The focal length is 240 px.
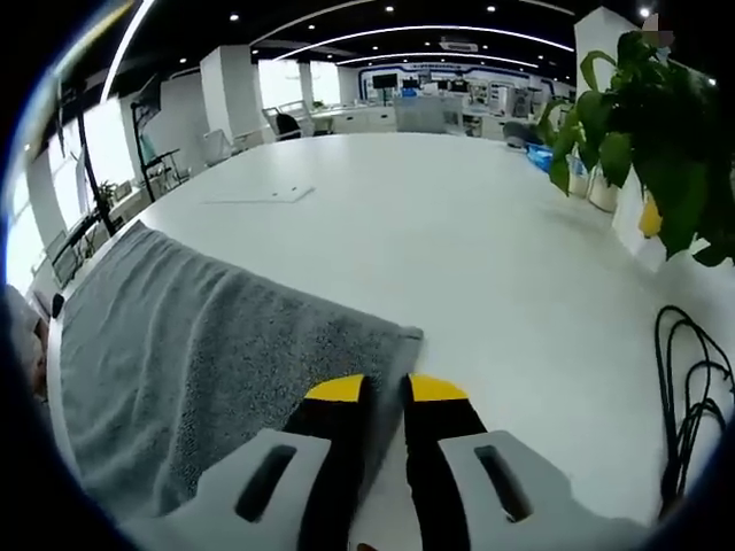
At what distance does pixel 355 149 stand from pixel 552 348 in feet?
1.922

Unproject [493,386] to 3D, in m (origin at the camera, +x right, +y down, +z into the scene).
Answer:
(0.063, 0.067, 0.113)

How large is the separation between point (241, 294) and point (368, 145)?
0.545 m

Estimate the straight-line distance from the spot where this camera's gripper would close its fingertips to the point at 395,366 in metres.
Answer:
0.004

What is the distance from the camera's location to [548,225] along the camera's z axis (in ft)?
0.778

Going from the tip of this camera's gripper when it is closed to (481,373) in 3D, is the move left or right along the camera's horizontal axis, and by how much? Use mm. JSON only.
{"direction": "right", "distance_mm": 47}

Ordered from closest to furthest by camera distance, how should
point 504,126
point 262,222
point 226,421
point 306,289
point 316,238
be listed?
point 226,421 < point 306,289 < point 316,238 < point 262,222 < point 504,126

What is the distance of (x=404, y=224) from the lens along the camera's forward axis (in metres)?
0.248

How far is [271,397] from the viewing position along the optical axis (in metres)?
0.115

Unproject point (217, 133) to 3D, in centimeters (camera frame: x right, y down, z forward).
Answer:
(-223.8, -183.8, 240.5)

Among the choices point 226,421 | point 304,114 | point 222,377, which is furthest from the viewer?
point 304,114

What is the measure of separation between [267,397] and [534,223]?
1.004 ft

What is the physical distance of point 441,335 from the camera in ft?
0.471

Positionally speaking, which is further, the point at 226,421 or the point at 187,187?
the point at 187,187

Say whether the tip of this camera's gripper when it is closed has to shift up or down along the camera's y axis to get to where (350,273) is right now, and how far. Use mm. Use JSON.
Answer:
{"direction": "up", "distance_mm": 50}

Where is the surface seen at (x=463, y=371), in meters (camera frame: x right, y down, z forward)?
(0.047, 0.059, 0.123)

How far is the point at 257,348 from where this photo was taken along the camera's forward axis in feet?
0.465

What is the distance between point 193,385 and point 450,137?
80.8 centimetres

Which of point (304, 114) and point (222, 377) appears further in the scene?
point (304, 114)

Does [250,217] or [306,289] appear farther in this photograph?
[250,217]

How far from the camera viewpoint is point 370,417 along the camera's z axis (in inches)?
4.20

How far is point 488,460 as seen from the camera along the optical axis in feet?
0.159

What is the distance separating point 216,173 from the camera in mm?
621

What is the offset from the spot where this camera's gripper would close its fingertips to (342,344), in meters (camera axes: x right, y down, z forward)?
(-0.034, -0.007, 0.016)

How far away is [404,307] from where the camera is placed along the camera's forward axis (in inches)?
6.46

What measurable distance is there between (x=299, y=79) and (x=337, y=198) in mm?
6476

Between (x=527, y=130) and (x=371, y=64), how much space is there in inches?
267.36
